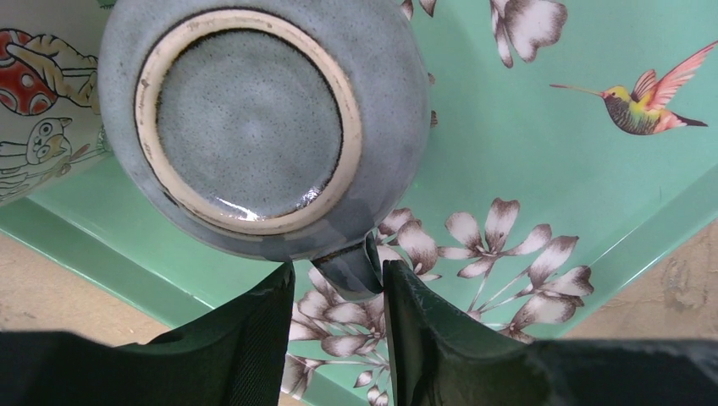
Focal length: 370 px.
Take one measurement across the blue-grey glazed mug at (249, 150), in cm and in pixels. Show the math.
True size ≈ 8.1 cm
Endpoints: (114, 150), (422, 150)
Size in pixels = 422 − 114 = 308 px
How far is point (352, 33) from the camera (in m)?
0.081
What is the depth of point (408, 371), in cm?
8.5
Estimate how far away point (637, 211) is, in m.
0.196
